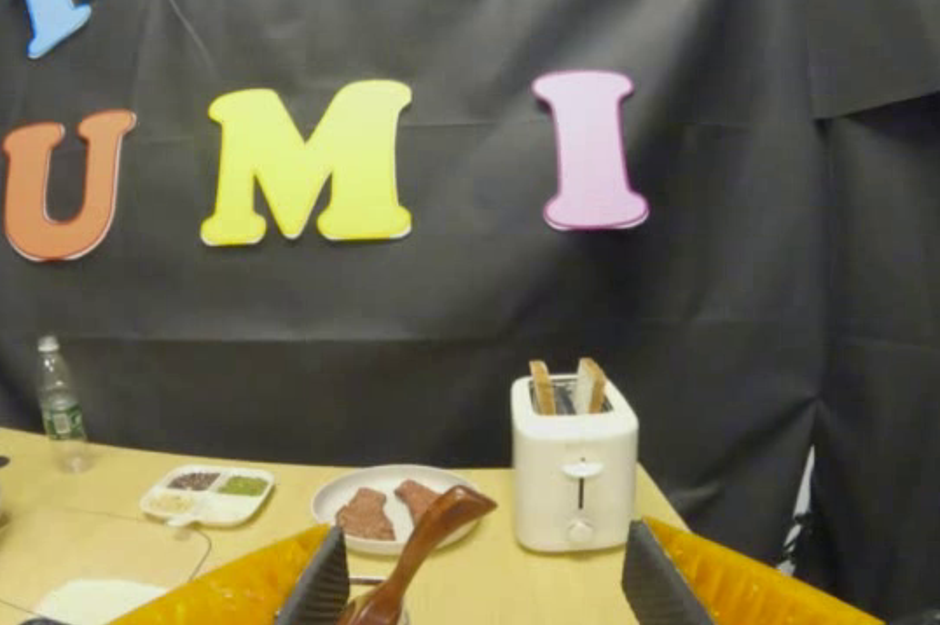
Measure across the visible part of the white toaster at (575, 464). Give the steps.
Physical size ≈ 11.9 cm
Edge pixels: (514, 464), (635, 464)
Size in pixels = 635 − 514 = 121 px
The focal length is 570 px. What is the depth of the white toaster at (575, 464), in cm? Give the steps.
Depth = focal length × physical size ÷ size in pixels = 570 × 11.9 ÷ 121 = 56.1 cm
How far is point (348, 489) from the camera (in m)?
0.651
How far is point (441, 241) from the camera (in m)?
0.860
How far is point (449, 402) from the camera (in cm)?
87.5
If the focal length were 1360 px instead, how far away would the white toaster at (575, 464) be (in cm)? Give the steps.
Depth = focal length × physical size ÷ size in pixels = 1360 × 11.9 ÷ 121 = 133.8 cm
